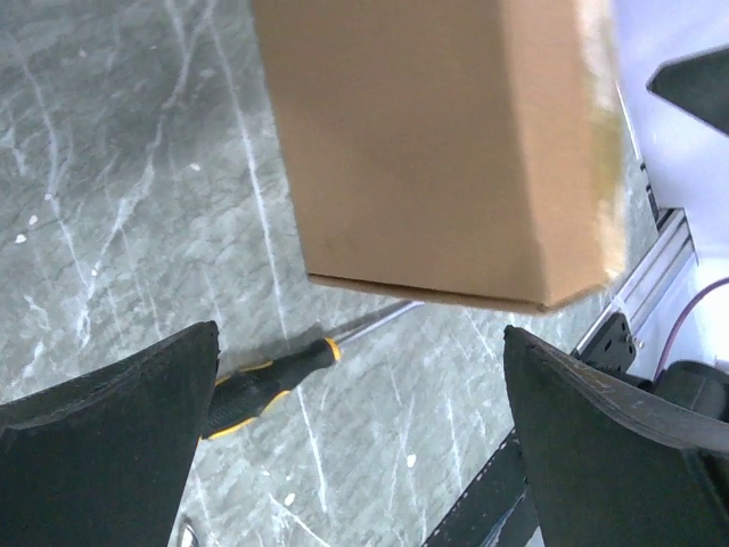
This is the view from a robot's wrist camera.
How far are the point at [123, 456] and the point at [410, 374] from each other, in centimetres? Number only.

30.5

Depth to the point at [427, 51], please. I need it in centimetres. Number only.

19.3

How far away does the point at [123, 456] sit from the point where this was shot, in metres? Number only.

0.096

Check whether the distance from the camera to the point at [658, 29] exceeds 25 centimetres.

yes

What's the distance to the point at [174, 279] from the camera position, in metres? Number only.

0.284

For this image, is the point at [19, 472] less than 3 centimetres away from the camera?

no

